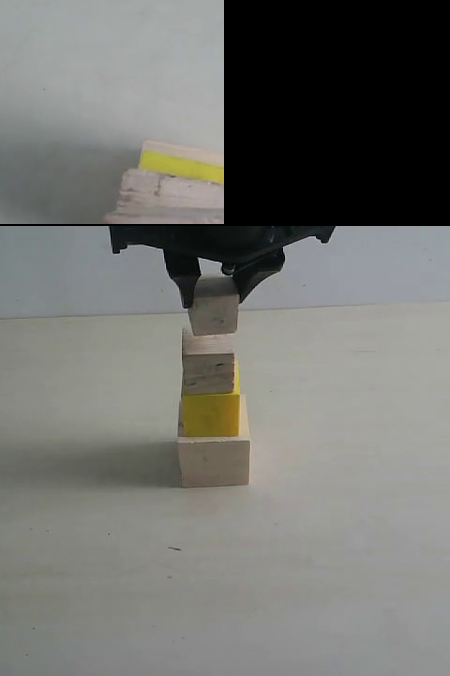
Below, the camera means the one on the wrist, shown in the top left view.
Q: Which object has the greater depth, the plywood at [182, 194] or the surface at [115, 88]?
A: surface at [115, 88]
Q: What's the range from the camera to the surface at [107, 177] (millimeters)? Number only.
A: 371
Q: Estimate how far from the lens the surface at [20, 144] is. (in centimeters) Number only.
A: 39.1
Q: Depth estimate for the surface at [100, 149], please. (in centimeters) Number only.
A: 37.6
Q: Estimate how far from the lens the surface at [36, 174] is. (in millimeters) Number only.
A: 384
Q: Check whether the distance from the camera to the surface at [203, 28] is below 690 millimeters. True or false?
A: true
